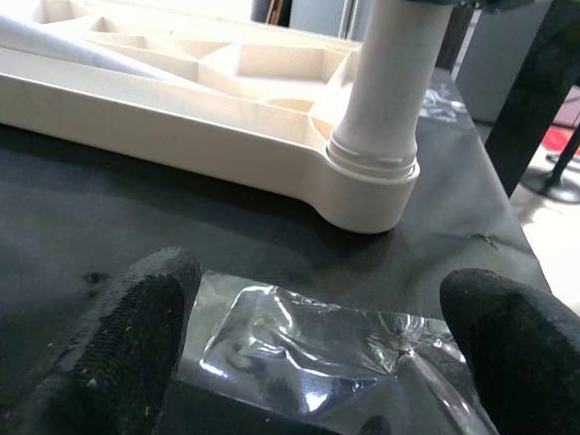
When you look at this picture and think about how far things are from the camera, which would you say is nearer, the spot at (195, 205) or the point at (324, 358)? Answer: the point at (324, 358)
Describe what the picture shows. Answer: Two dark gripper fingers frame a shiny, crinkled piece of clear plastic on a black surface, with a cream-coloured plastic frame and a white upright post behind it.
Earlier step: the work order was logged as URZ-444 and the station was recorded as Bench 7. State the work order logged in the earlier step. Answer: The work order was URZ-444.
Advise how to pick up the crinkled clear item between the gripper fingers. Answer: Pinch a raised crease gently
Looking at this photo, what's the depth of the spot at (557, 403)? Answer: 64 mm
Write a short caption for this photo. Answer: Gripper over clear plastic on a black surface
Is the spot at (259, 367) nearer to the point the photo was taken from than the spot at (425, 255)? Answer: yes
